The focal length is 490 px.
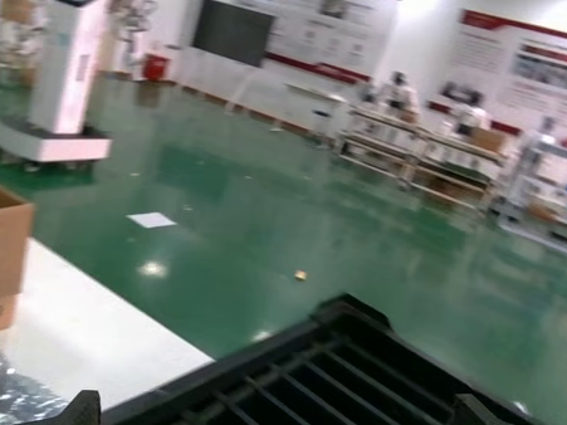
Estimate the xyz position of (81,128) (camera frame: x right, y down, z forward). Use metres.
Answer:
(-1.417, -0.585, 3.333)

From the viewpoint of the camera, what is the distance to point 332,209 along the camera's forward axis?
4780mm

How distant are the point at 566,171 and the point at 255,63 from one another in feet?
15.49

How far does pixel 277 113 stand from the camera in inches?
326.62

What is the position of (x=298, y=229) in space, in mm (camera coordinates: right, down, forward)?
(112, 130, 3875)

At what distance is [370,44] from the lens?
24.658 ft

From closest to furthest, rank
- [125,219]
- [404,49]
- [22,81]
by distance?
1. [125,219]
2. [22,81]
3. [404,49]

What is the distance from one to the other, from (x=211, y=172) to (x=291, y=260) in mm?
1738

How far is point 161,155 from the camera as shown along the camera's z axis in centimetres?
460.8

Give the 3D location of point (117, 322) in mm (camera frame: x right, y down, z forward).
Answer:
(-231, 153, 674)

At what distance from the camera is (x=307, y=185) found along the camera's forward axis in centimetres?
544.0

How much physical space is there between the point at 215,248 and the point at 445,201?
15.268 feet

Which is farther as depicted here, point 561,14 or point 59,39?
point 561,14

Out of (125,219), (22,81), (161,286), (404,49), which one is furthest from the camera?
(404,49)

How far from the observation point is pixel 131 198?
3287mm

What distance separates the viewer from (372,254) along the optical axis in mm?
3861

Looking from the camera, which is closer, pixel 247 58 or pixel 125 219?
pixel 125 219

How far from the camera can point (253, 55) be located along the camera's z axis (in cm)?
802.4

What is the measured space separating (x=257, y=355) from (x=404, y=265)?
3.57 metres

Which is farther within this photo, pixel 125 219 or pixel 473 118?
pixel 473 118

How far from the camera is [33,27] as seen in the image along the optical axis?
547.0cm

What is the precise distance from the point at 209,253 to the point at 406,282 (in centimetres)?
146.0

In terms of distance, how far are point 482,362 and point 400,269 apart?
1.13m
